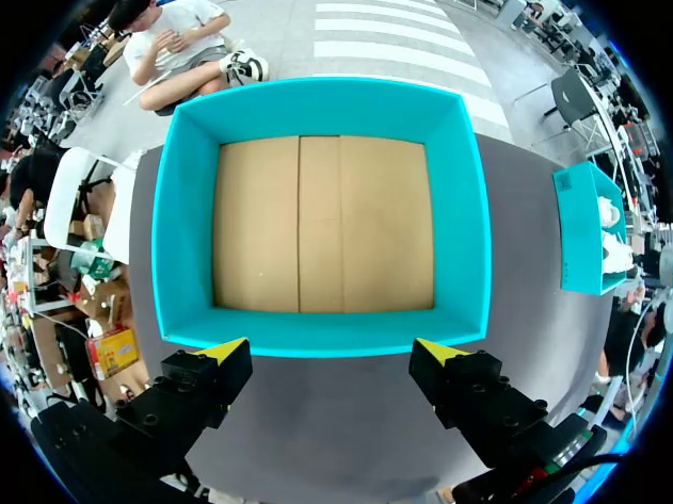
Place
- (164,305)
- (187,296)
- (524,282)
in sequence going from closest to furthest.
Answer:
(164,305), (187,296), (524,282)

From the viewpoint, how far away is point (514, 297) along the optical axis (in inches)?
13.61

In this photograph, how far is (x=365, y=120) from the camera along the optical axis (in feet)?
0.95

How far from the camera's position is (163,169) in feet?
0.65

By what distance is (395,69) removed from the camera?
110.2cm

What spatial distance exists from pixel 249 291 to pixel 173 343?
0.700 ft

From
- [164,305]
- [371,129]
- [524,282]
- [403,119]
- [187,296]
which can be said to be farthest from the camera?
[524,282]

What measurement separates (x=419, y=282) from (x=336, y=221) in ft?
0.53

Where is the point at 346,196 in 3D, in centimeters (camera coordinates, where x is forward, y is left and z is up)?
(33.5, -1.5, 8.4)

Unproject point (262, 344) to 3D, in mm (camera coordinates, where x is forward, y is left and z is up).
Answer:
(204, 74, -93)

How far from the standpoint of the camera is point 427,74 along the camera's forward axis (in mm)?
1102

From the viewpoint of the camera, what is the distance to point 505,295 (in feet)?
1.13

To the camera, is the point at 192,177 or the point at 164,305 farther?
the point at 192,177

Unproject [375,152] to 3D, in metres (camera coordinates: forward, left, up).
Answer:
(0.337, -0.064, 0.160)

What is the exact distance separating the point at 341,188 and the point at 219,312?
267 millimetres

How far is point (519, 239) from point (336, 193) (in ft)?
1.25

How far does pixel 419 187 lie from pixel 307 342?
286 millimetres

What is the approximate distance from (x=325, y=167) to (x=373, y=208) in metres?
0.10

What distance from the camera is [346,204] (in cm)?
33.5

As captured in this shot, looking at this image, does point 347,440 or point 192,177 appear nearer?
point 192,177

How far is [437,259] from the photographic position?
0.33 metres

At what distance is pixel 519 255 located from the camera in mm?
347

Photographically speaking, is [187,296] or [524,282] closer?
[187,296]
